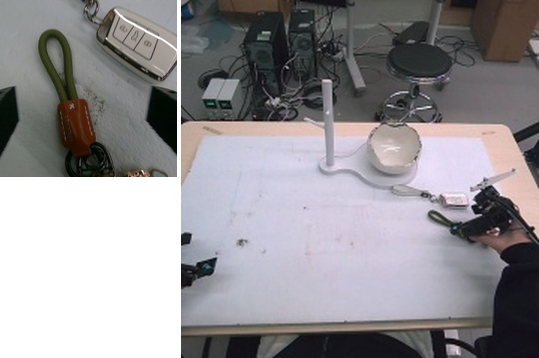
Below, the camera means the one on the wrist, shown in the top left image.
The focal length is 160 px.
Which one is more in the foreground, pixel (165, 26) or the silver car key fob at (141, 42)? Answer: the silver car key fob at (141, 42)
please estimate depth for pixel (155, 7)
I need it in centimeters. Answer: 15.8 centimetres
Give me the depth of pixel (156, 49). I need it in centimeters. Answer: 12.9 centimetres
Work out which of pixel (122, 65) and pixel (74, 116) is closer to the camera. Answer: pixel (74, 116)
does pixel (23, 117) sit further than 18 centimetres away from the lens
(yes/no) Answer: no
